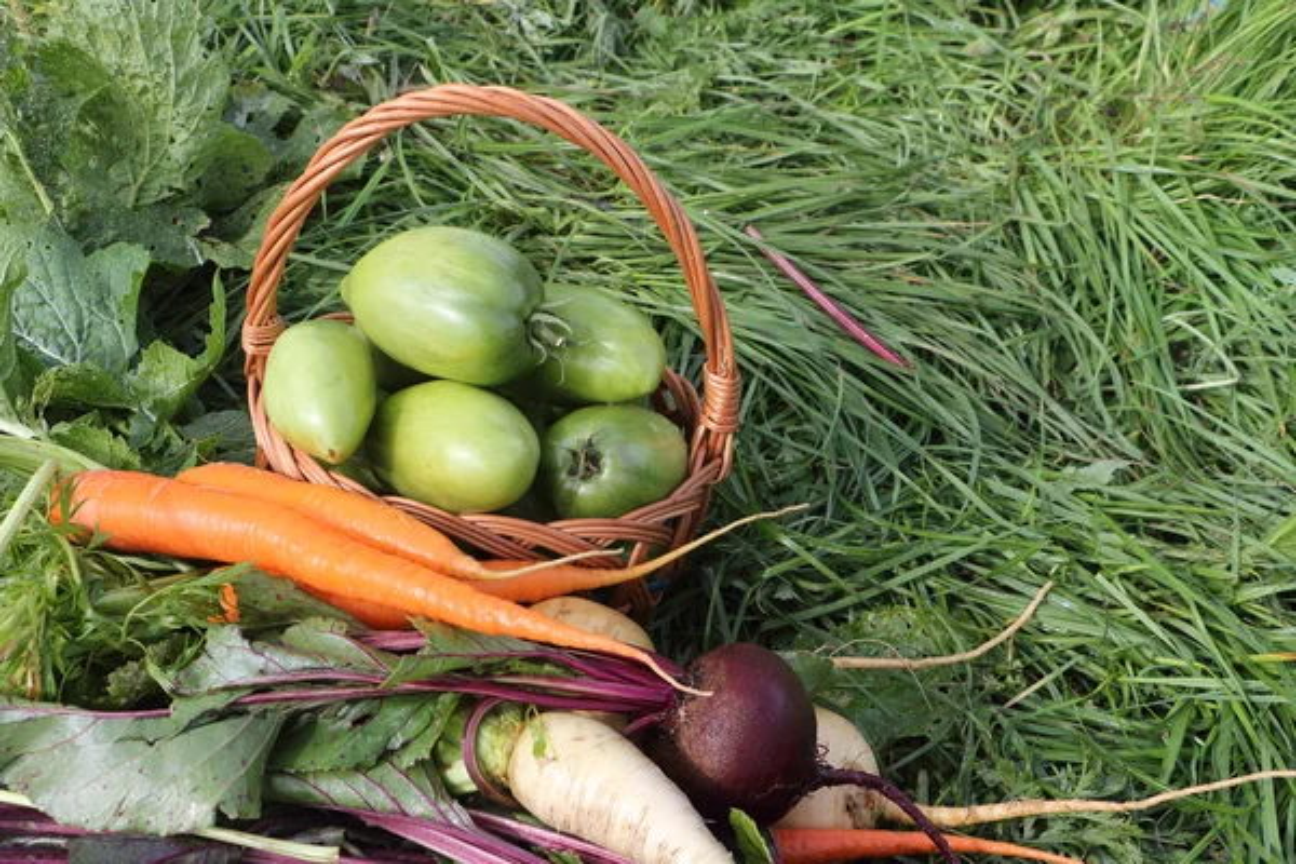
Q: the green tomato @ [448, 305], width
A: 63 millimeters
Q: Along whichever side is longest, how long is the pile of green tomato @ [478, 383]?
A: 175 millimeters
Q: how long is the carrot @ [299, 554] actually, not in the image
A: 262 millimeters
